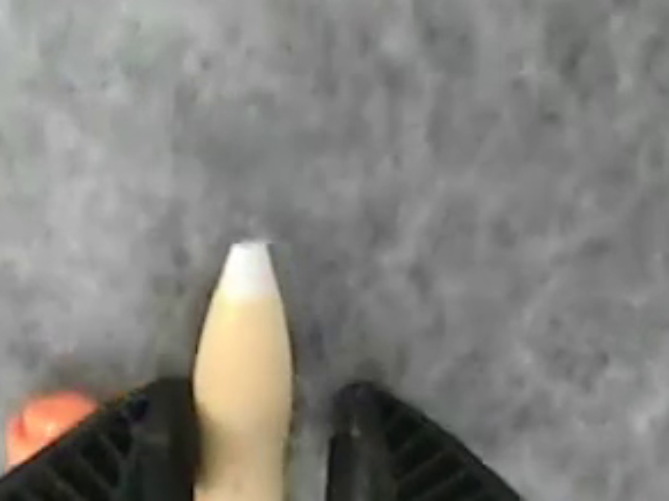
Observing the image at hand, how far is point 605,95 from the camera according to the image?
0.363 ft

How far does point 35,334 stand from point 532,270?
5.6 cm

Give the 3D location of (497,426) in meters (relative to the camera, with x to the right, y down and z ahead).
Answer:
(0.019, 0.020, 0.121)

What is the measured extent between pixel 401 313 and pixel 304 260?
1.2 centimetres

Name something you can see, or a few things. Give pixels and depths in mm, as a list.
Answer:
- cream pencil (237, 474): 117 mm
- orange pen (49, 426): 116 mm

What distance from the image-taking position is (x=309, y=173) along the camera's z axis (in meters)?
0.112

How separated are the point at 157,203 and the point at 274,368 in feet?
0.073

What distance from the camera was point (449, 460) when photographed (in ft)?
0.359

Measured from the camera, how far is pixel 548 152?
112mm

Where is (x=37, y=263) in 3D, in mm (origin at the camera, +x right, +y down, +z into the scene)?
(-33, 1, 114)

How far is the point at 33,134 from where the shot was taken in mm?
110

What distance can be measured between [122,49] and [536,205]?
4.7 centimetres

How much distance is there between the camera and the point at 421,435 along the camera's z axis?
115 millimetres

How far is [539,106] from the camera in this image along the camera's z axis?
0.364 feet

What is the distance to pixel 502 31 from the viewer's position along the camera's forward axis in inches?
4.28
